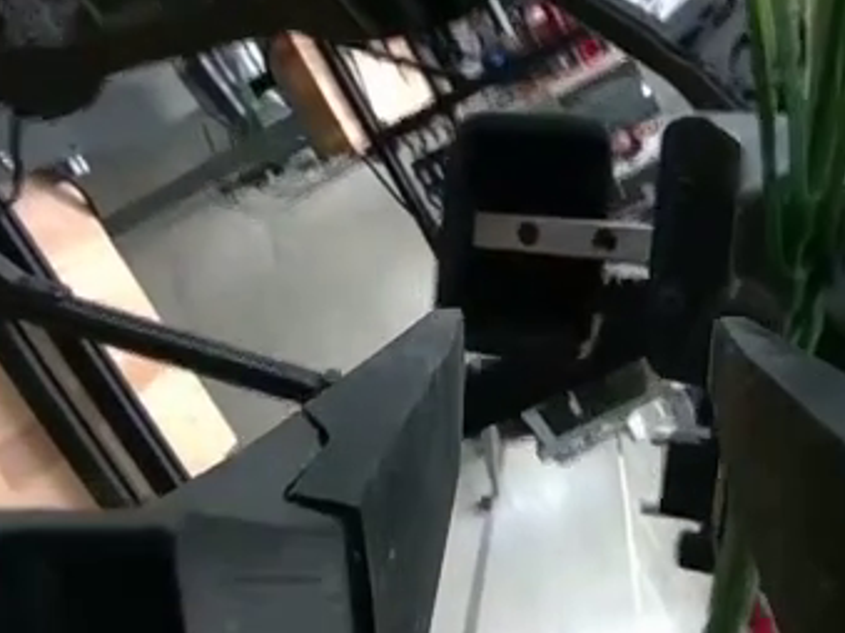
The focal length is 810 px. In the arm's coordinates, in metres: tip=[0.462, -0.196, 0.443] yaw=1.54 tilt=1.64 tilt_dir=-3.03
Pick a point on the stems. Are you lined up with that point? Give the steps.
Stems: at (808, 61)
Where the gripper would land if it went straight down: (601, 356)
Gap right in the picture ≈ -0.023 m, after correcting for the viewing angle (in raw pixels, the point is right of the landing spot)
Gap up in the picture ≈ 0.004 m
Picture right, in the arm's axes = (cos(yaw), sin(yaw)) = (cos(1.54), sin(1.54)) = (0.031, 1.000)
Picture up, in the arm's axes = (-sin(yaw), cos(yaw)) = (-1.000, 0.031)
Move = gap right × picture right + gap up × picture up = -0.023 × (0.031, 1.000) + 0.004 × (-1.000, 0.031) = (-0.005, -0.023) m
Goal = tip + move = (0.462, -0.196) + (-0.005, -0.023) = (0.457, -0.219) m
Distance to move = √((-0.005)² + (-0.023)²) = 0.024 m
Lined up (within 0.02 m)? 0.024 ≥ 0.02, so no
